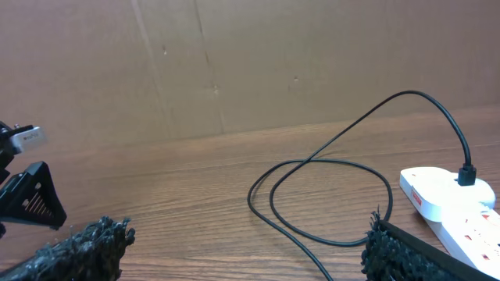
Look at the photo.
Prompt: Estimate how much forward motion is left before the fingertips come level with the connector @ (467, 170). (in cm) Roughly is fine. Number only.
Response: 16

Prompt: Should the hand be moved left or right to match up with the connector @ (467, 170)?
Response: right

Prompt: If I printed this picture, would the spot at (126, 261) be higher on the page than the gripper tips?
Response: no

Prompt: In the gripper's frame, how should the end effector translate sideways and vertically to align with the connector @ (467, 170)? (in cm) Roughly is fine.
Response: right by 23; down by 7

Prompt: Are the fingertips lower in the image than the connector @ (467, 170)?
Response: yes

